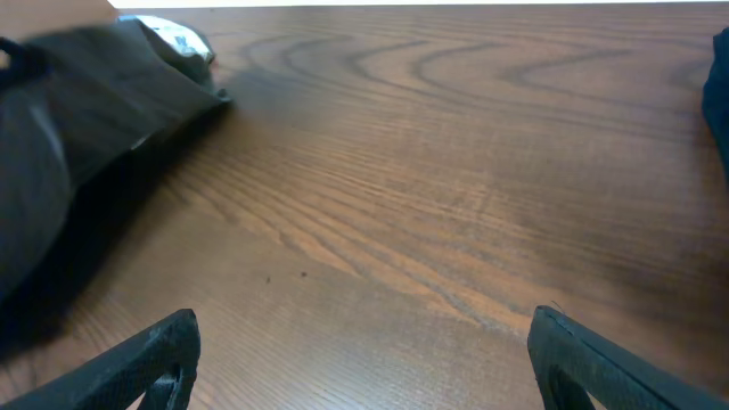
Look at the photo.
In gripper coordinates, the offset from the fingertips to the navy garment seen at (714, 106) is 26.2 centimetres right, 2.3 centimetres up and 20.8 centimetres forward.
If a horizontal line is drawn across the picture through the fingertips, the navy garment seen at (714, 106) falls above it.
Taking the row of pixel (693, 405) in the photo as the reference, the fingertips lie above it.
